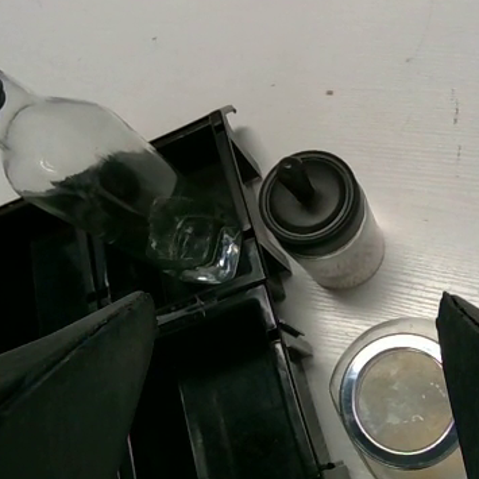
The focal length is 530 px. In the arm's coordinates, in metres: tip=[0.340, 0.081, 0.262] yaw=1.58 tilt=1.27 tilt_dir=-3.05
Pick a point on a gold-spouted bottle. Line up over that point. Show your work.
Gold-spouted bottle: pixel (74, 158)
Where the gripper would land: (373, 375)
Offset right in the image ≈ -0.131 m
Offset up in the image ≈ 0.096 m
Image right, in the arm's axes = (cos(yaw), sin(yaw)) = (cos(1.58), sin(1.58)) = (-0.009, 1.000)
Image up, in the arm's axes = (-sin(yaw), cos(yaw)) = (-1.000, -0.009)
Move = offset right × image right + offset up × image up = -0.131 × (-0.009, 1.000) + 0.096 × (-1.000, -0.009) = (-0.095, -0.132) m
Goal = tip + move = (0.340, 0.081) + (-0.095, -0.132) = (0.245, -0.051) m
Distance to move = √((-0.095)² + (-0.132)²) = 0.163 m
Lined up to begin with (within 0.02 m)? 0.163 ≥ 0.02, so no
